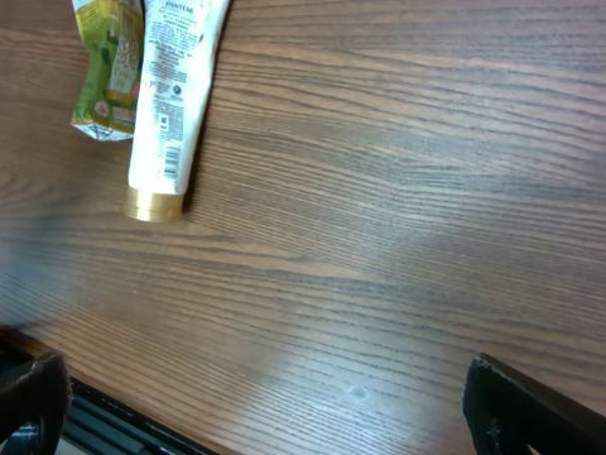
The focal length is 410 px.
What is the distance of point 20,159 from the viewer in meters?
0.438

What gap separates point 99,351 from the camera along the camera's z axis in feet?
1.373

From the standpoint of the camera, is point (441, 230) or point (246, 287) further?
point (246, 287)

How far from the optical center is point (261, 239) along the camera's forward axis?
0.348m

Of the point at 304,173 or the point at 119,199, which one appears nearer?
the point at 304,173

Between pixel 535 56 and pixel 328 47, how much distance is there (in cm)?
13.9

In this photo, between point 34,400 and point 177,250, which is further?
point 177,250

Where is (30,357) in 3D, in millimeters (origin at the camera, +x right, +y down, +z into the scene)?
(-321, 153, 452)

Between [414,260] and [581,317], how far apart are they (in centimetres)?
10.6

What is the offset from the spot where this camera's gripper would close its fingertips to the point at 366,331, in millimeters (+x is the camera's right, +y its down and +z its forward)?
(58, 46, 229)

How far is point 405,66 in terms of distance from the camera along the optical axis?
0.987 feet

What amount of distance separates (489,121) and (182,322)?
304 mm

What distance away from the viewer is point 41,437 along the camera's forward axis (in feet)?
0.263

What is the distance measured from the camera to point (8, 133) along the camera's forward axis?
442mm

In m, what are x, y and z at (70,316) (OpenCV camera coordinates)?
(-0.258, 0.099, 0.430)

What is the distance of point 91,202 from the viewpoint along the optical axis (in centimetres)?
40.7

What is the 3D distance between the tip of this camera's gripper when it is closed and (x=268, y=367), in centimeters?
27.4

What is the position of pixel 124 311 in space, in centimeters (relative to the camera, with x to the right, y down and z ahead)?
(-18.3, 8.6, 40.4)

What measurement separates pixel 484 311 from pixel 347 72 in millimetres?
199

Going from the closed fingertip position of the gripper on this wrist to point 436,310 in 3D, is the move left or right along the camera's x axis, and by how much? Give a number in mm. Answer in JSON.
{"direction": "right", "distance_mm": 105}

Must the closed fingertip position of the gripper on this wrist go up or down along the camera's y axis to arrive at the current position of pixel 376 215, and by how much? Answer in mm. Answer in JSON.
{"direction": "up", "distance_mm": 43}

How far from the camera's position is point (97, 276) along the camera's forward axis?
412mm

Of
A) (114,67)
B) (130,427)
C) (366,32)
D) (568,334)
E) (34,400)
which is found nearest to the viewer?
(34,400)

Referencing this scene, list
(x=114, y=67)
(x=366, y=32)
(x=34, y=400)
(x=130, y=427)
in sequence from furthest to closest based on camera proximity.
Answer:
(x=130, y=427) → (x=114, y=67) → (x=366, y=32) → (x=34, y=400)

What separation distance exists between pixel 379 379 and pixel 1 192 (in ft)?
1.528

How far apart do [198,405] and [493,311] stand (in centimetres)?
26.9

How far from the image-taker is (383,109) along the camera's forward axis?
0.308m
